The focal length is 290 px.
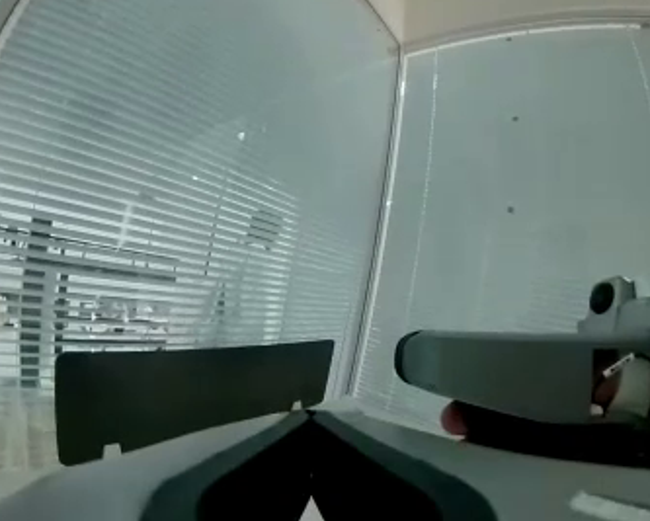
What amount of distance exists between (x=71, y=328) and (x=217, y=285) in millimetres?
312

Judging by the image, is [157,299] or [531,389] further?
[157,299]

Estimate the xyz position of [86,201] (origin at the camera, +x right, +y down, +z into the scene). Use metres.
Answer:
(-0.406, -0.104, 0.415)

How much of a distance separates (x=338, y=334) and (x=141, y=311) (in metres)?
0.681

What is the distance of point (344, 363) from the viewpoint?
1079mm

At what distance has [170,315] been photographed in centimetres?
55.4

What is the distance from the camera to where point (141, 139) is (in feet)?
1.555

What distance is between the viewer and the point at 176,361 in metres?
0.541

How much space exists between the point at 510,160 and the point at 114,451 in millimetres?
1350

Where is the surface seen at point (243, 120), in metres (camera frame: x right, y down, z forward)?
(-0.189, -0.332, 0.641)

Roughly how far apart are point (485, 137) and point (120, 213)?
3.691ft

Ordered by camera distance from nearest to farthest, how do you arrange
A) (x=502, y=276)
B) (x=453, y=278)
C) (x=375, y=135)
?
(x=502, y=276), (x=453, y=278), (x=375, y=135)

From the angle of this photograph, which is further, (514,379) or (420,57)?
(420,57)

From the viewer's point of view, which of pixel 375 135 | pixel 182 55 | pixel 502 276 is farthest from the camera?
pixel 375 135

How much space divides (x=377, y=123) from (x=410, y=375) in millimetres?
1148

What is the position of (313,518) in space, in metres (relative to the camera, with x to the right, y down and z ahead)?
(-0.017, 0.481, 0.440)

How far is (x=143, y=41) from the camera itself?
0.437 m

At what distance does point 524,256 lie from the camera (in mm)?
845

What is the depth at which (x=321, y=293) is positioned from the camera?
92.2cm

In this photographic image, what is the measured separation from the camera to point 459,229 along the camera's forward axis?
985 millimetres

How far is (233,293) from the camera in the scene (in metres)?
0.671

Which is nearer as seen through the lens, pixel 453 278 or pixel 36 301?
pixel 36 301

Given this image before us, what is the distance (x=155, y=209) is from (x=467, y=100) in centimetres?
113.0
